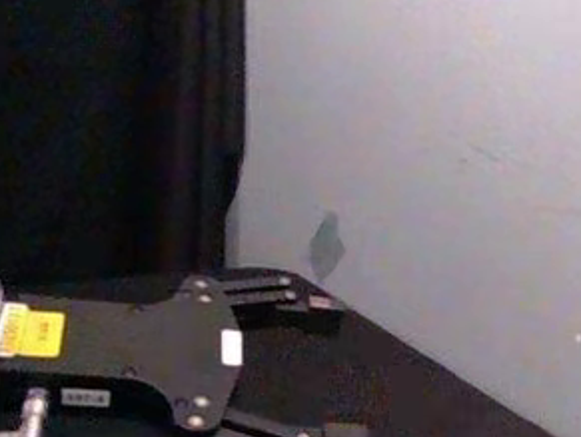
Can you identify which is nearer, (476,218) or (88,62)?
(476,218)

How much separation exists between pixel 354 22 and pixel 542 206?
28.5 cm

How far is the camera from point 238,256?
1006 millimetres

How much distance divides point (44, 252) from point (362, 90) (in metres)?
0.44

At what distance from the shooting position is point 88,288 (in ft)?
2.62

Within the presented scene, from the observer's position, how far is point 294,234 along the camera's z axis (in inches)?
34.37

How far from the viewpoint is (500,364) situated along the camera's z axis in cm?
59.4

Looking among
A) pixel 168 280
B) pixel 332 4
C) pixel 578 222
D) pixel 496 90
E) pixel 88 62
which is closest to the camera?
pixel 578 222

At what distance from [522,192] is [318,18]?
32.2 cm

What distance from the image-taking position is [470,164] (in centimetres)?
61.1

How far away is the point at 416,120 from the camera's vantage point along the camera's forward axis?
0.67 m

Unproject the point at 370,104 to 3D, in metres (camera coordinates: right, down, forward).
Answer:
(0.074, -0.104, 0.726)

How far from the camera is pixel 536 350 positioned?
0.56m

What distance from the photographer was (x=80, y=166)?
94.7cm

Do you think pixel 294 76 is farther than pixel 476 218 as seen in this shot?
Yes

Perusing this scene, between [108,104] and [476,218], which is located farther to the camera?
[108,104]

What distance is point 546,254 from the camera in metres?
0.55

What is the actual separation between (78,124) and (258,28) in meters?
0.23

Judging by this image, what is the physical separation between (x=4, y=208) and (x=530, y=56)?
61.9 centimetres

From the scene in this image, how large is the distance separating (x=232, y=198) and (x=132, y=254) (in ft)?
0.46

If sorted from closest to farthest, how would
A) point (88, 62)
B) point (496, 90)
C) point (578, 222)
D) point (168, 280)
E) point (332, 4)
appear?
point (578, 222), point (496, 90), point (332, 4), point (168, 280), point (88, 62)

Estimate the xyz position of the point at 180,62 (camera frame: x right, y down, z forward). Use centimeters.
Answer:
(-12.1, -17.5, 92.3)

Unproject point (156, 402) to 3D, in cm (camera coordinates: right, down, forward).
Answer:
(-5.1, 7.1, 30.8)
